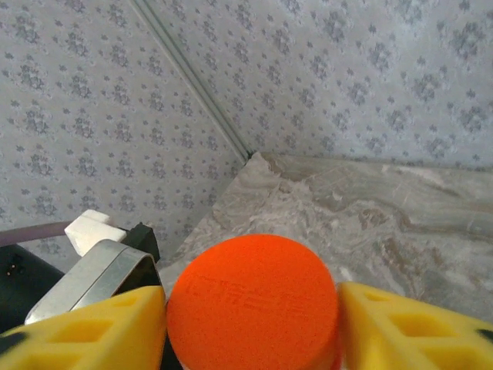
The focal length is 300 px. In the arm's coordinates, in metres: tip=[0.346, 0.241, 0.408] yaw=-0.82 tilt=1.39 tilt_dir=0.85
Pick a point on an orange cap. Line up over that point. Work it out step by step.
Orange cap: at (252, 304)
Going straight down, the gripper lands at: (250, 299)
Gap right in the picture ≈ 0.003 m
Gap up in the picture ≈ -0.006 m
Picture right, in the arm's axes = (cos(yaw), sin(yaw)) = (cos(-0.82), sin(-0.82)) = (0.682, -0.731)
Picture up, in the arm's axes = (-sin(yaw), cos(yaw)) = (0.731, 0.682)
Move = gap right · picture right + gap up · picture up = 0.003 · (0.682, -0.731) + (-0.006) · (0.731, 0.682) = (-0.002, -0.006) m
New position = tip + move = (0.346, 0.241) + (-0.002, -0.006) = (0.344, 0.235) m
Distance to move = √((-0.002)² + (-0.006)²) = 0.006 m
Lined up already (within 0.02 m)? 0.006 < 0.02, so yes
